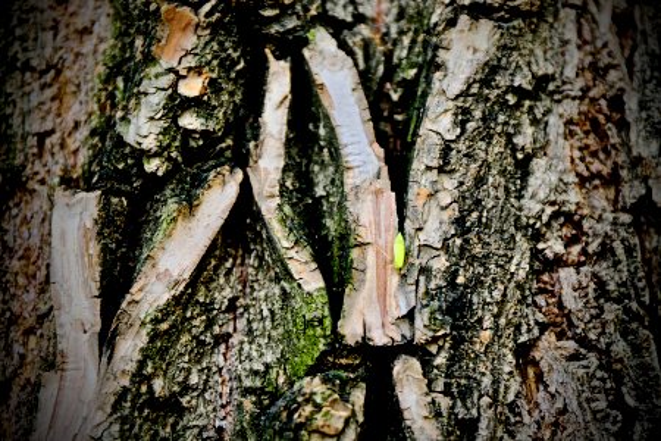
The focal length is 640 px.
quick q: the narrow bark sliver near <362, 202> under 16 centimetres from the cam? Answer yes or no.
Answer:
No
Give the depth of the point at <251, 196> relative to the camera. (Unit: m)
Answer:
0.298 metres
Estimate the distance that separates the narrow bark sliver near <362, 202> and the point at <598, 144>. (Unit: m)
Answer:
0.122 metres
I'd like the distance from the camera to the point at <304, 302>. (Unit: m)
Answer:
0.287 metres
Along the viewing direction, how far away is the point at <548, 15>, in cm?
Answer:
31.5 centimetres
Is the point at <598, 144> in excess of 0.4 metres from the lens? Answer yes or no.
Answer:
No
